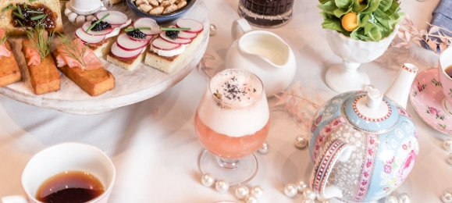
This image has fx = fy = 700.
Question: need width of the cocktail glass at (232, 125)
(A) 8 cm
(B) 2 cm
(C) 3 cm
(D) 5 cm
Answer: A

Question: From where the camera stands, is the cocktail glass at (232, 125) or the white pedestal vase closer?
(A) the white pedestal vase
(B) the cocktail glass
Answer: B

Question: will need to grip the white pedestal vase, how wide is it
(A) 12 cm
(B) 6 cm
(C) 23 cm
(D) 45 cm
Answer: A

Question: What's the physical length of the cocktail glass at (232, 125)?
(A) 12 cm
(B) 22 cm
(C) 39 cm
Answer: A

